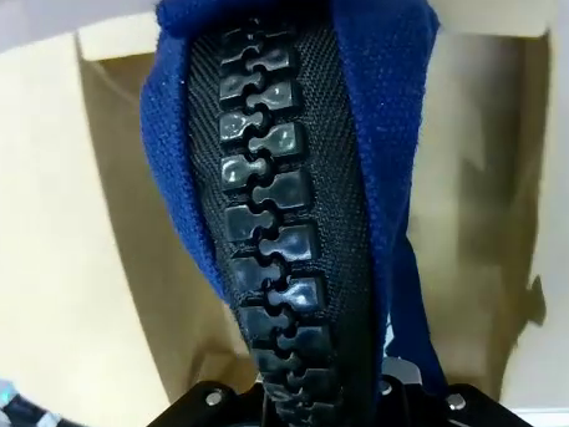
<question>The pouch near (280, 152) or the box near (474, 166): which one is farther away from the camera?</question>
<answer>The box</answer>
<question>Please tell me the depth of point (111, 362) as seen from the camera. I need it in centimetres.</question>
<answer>24.3 centimeters</answer>
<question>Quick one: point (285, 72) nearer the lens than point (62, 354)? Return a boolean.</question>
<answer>True</answer>
